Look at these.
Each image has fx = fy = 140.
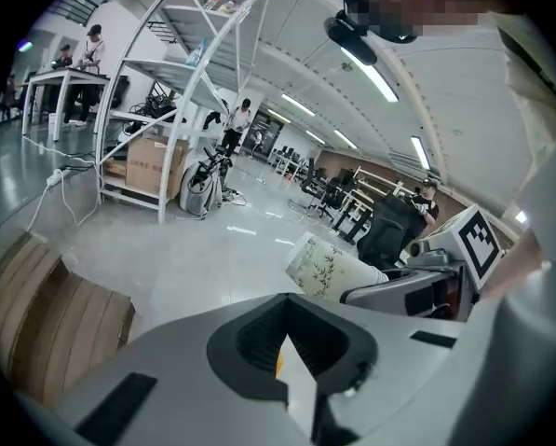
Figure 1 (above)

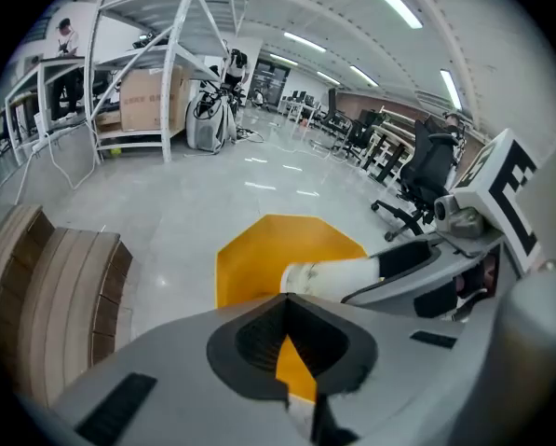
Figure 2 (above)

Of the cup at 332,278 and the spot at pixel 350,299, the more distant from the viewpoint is the cup at 332,278.
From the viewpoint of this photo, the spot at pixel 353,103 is 11.1 feet away.
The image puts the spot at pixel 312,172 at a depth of 4.0 feet.
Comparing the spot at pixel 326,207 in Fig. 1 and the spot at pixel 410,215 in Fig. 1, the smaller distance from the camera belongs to the spot at pixel 410,215 in Fig. 1.
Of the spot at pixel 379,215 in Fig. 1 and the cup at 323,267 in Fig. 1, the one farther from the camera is the spot at pixel 379,215 in Fig. 1.
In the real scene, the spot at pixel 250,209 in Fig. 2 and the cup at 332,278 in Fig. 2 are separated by 1.8 feet, point to point.
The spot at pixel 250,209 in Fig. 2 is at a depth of 2.1 feet.
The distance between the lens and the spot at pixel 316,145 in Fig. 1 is 16.9 feet.
